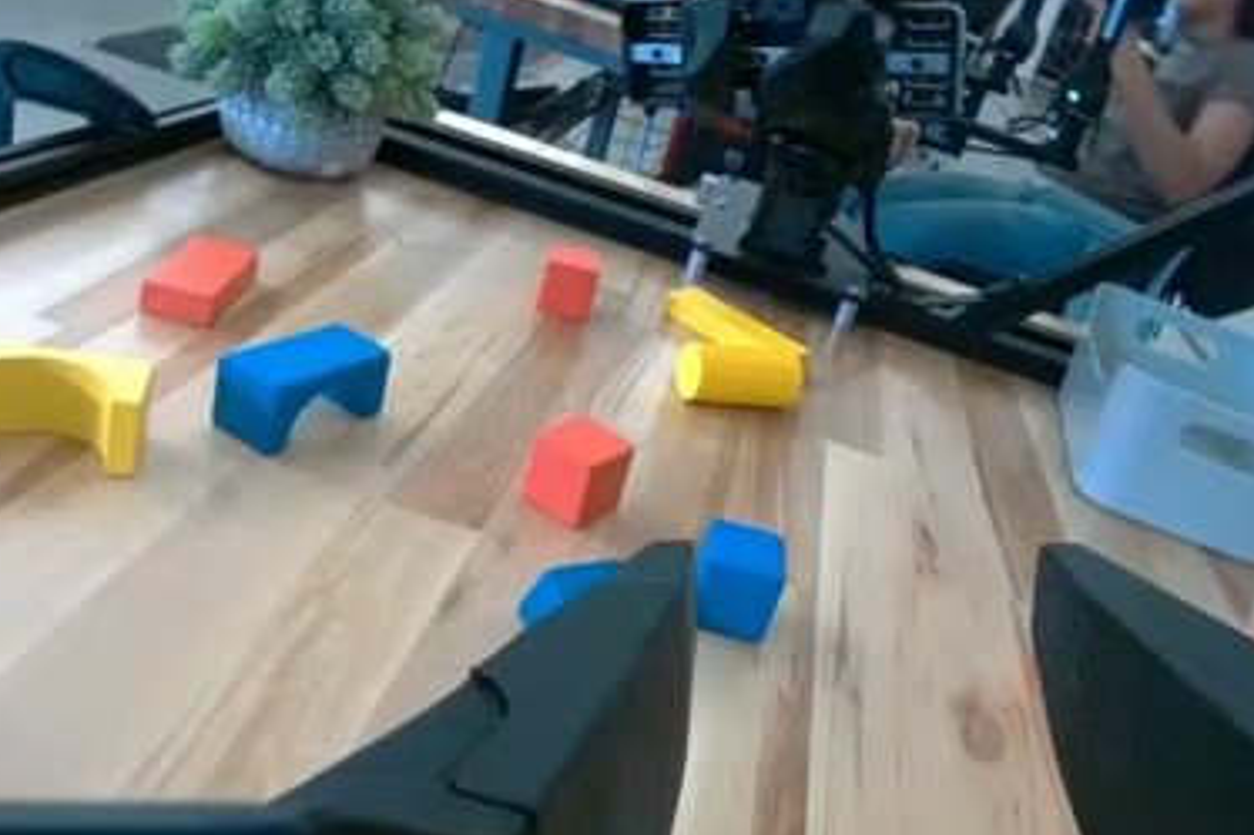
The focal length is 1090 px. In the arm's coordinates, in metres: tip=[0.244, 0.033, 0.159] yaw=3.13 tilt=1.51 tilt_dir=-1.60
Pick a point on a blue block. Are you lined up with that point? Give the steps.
Blue block: at (326, 363)
Spot straight below the gripper: below the image
Offset right in the image ~ -0.151 m
Offset up in the image ~ 0.297 m
Image right, in the arm's axes = (cos(yaw), sin(yaw)) = (cos(3.13), sin(3.13)) = (-1.000, 0.012)
Image up, in the arm's axes = (-sin(yaw), cos(yaw)) = (-0.012, -1.000)
Move = offset right * image right + offset up * image up = -0.151 * (-1.000, 0.012) + 0.297 * (-0.012, -1.000) = (0.147, -0.299) m
Goal = tip + move = (0.244, 0.033) + (0.147, -0.299) = (0.391, -0.266) m
Length of the move = sqrt(0.147**2 + (-0.299)**2) = 0.333 m
Lined up (within 0.02 m)? 0.333 >= 0.02, so no
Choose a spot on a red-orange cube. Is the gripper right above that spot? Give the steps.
Red-orange cube: at (581, 451)
Spot straight below the gripper: below the image
Offset right in the image ~ -0.048 m
Offset up in the image ~ 0.291 m
Image right, in the arm's axes = (cos(yaw), sin(yaw)) = (cos(3.13), sin(3.13)) = (-1.000, 0.012)
Image up, in the arm's axes = (-sin(yaw), cos(yaw)) = (-0.012, -1.000)
Move = offset right * image right + offset up * image up = -0.048 * (-1.000, 0.012) + 0.291 * (-0.012, -1.000) = (0.045, -0.292) m
Goal = tip + move = (0.244, 0.033) + (0.045, -0.292) = (0.289, -0.259) m
Length of the move = sqrt(0.045**2 + (-0.292)**2) = 0.295 m
Lined up (within 0.02 m)? 0.295 >= 0.02, so no
